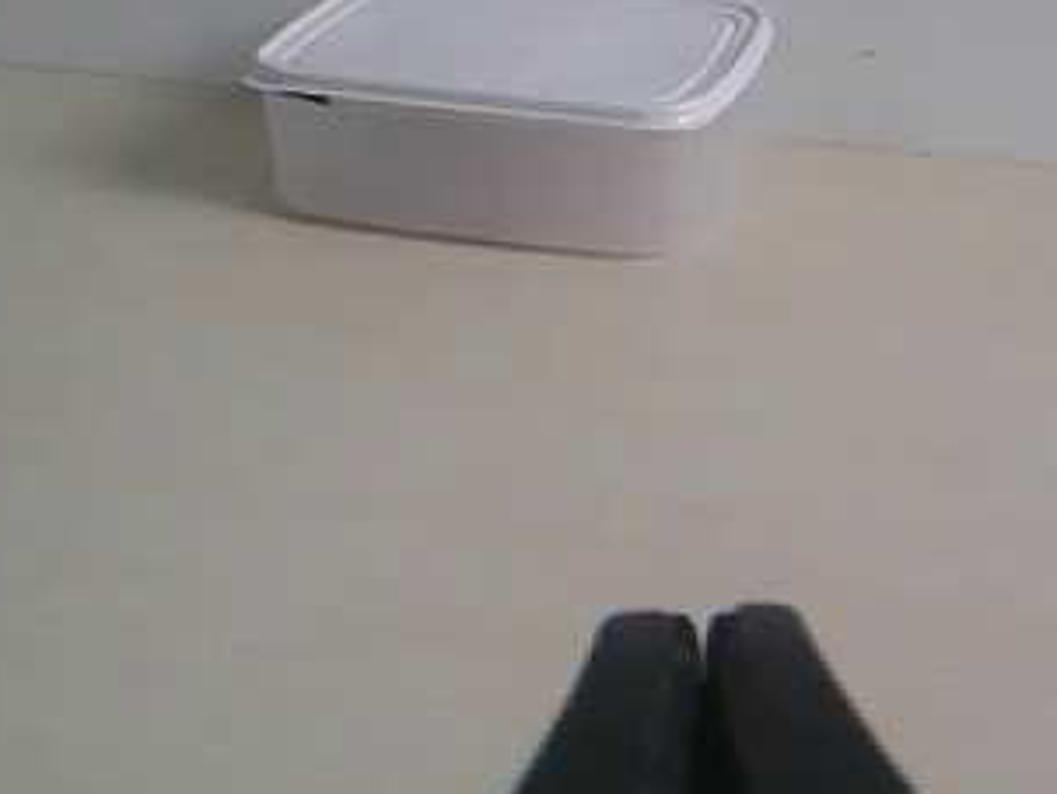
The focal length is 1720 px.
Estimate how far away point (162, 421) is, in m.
0.542
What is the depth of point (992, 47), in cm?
71.1
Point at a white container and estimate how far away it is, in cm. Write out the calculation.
Location: (463, 106)
Endpoints: (249, 82), (743, 137)
Apparent size = √((743 − 249)² + (137 − 82)²) = 497 px
Actual size ≈ 18.6 cm
Distance from the camera = focal length × actual size / apparent size = 1720 × 18.6 / 497 = 64.4 cm
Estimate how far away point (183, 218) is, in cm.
67.3
